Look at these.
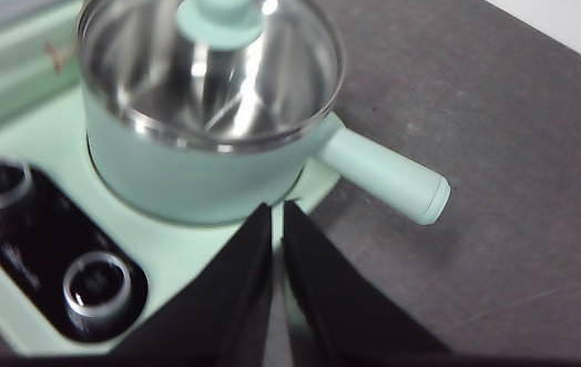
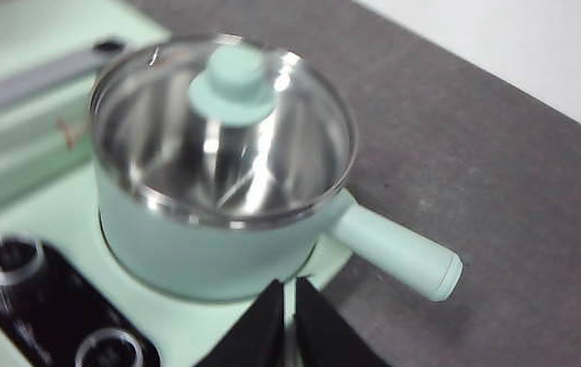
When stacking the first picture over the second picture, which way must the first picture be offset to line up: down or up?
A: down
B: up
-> A
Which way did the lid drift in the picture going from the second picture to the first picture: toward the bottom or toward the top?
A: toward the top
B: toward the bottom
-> A
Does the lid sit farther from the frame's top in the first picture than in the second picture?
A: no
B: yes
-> A
